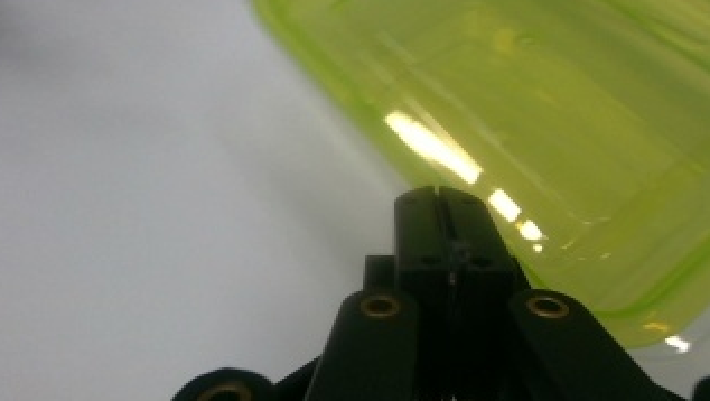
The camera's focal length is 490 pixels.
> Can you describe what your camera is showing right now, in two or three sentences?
My black gripper is at the bottom of the view, with its two fingers held together. Behind it, a see-through yellow-green item with rounded corners fills the upper right, with bright reflections on it. The rest of the view is a plain, pale grey-white surface.
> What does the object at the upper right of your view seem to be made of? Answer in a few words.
Translucent plastic.
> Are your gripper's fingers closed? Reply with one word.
Yes
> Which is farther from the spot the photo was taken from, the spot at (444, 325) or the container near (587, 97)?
container near (587, 97)
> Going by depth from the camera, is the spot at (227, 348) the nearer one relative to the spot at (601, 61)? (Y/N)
Y
